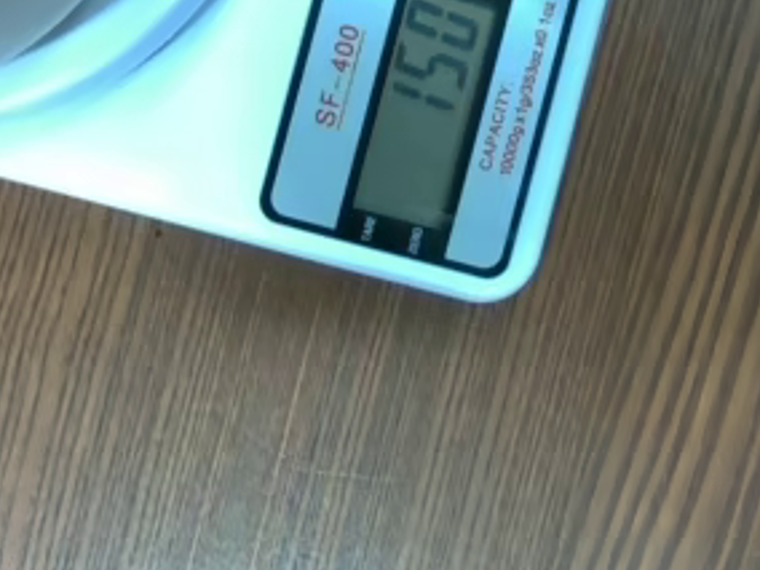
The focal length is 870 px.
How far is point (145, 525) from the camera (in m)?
0.208
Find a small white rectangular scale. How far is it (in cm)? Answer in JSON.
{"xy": [341, 127], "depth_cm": 18.7}
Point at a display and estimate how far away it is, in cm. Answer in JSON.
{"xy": [437, 73], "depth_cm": 18.8}
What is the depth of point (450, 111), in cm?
18.8
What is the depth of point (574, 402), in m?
0.206
